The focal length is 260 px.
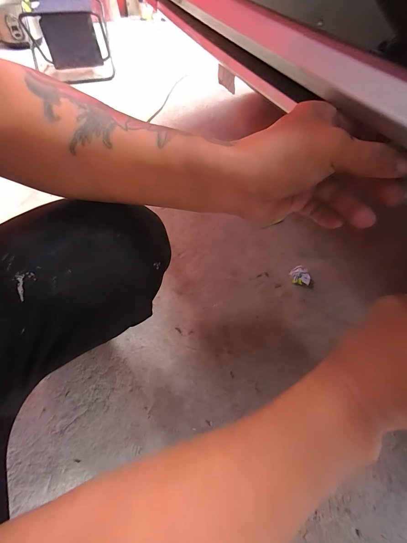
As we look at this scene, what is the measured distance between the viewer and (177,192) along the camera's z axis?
0.678 feet

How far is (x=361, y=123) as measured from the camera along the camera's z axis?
18.4cm

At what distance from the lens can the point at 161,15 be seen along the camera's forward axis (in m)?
1.95

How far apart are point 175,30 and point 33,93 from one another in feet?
7.87

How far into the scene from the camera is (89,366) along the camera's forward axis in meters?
0.55

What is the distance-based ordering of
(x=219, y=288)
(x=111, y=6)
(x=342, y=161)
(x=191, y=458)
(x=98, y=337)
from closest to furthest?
(x=191, y=458) < (x=342, y=161) < (x=98, y=337) < (x=219, y=288) < (x=111, y=6)

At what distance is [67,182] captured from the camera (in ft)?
0.72

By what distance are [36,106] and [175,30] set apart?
7.886 feet

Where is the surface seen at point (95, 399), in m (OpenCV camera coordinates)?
(-0.216, 0.255, 0.518)

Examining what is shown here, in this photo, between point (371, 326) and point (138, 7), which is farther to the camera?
point (138, 7)

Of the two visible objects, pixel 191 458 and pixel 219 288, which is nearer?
pixel 191 458

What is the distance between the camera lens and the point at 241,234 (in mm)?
752

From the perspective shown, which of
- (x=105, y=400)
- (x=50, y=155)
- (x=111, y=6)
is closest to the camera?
(x=50, y=155)

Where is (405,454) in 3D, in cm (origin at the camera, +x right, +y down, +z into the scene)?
(36.0, 32.5, 46.1)

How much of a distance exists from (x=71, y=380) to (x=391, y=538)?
60.6cm

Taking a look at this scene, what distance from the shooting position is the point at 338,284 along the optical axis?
25.65 inches

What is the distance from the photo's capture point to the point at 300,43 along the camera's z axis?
0.21 meters

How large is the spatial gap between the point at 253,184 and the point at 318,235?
2.138ft

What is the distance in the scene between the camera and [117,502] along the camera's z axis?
12.7 centimetres

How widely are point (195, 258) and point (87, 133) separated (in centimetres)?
51.8

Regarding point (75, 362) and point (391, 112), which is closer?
point (391, 112)

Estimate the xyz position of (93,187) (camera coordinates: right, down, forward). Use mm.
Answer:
(-92, -70, 218)

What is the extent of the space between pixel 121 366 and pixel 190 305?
202 millimetres
